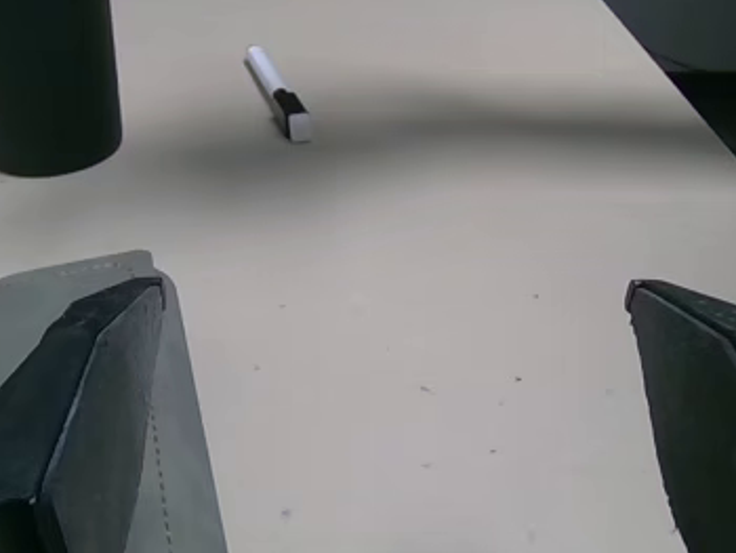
Let me check the distance from the point at column 188, row 171 to the point at column 453, row 148.
A: 193 mm
B: 116 mm

B

At what distance from the camera does the point at column 591, row 463 appear?
A: 216 mm
B: 138 mm

A

Check: the point at column 713, row 350 nearer than 70 mm to camera?
A: Yes
B: No

B

what's the real distance the point at column 36, row 417 to the point at column 366, row 406
A: 107 mm
B: 75 mm
C: 218 mm
D: 153 mm

D

Estimate, in the real 3D scene, the distance from the point at column 591, row 463 to the point at column 247, row 80.
A: 76 mm
B: 287 mm
C: 558 mm
D: 148 mm

B

